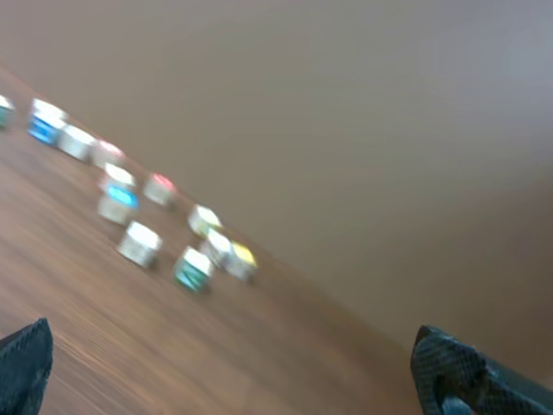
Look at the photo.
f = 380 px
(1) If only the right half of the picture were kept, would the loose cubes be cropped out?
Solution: yes
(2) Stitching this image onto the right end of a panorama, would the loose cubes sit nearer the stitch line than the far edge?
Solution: yes
